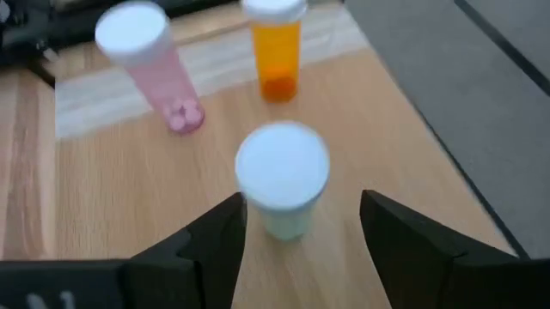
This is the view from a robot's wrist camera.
Using column numbers that increase to the right, is the column of the pink bottle seen at (134,41) the smaller number compared with the small orange bottle seen at (276,15)? -> yes
Should a hand pushing the pink bottle seen at (134,41) toward the gripper rest on its left side, camera's view? -> yes
If the photo were read like a map with north at the top, which of the small orange bottle seen at (276,15) or the cap seen at (281,160) would be further south? -> the cap
